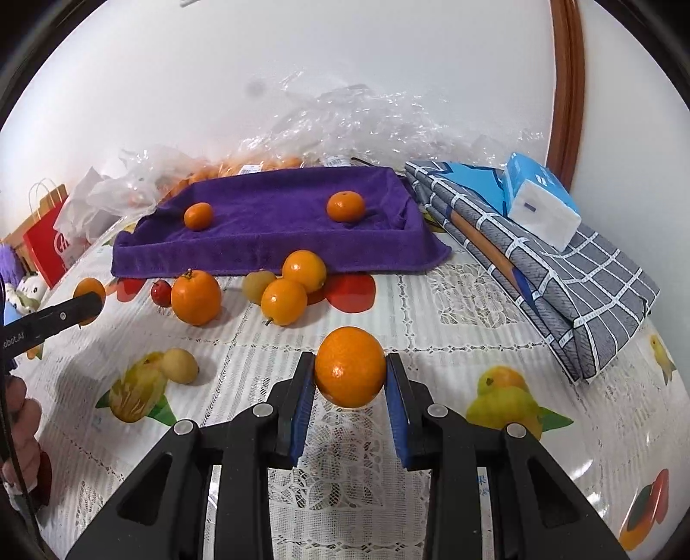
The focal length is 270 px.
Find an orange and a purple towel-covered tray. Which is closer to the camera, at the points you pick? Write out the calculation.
Orange: at (350, 360), depth ≈ 10.7 cm
Purple towel-covered tray: at (269, 214), depth ≈ 31.4 cm
Compare the depths: 10.7 < 31.4
Closer: orange
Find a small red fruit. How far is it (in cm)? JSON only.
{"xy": [161, 290], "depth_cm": 19.4}
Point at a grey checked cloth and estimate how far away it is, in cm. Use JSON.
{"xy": [573, 281], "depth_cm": 18.4}
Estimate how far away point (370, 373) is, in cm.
10.7
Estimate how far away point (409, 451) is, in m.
0.067
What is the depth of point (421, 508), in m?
0.091
